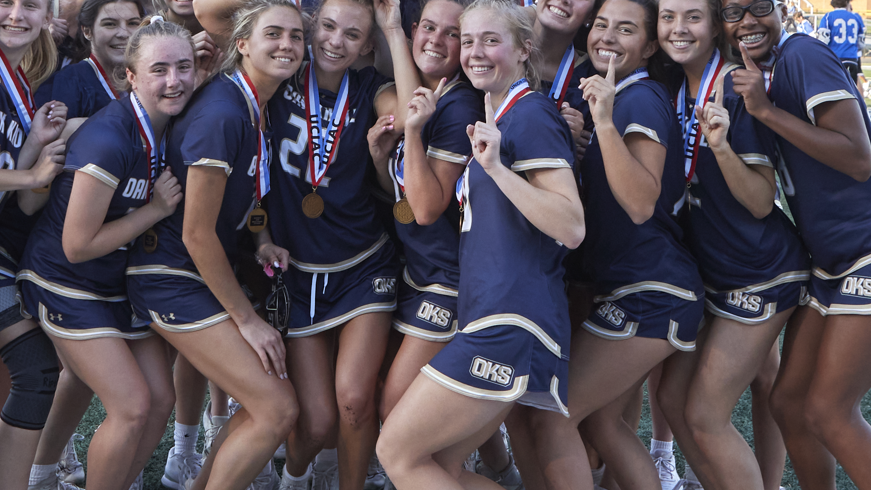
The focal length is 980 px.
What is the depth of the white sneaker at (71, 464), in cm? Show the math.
Edges: (70, 436), (81, 488)
Real size across the line of sight ≈ 22.7 cm
Size in pixels = sqrt((81 - 70)^2 + (488 - 436)^2) = 53 px
Distance = focal length * real size / size in pixels = 980 * 22.7 / 53 = 419.7 cm
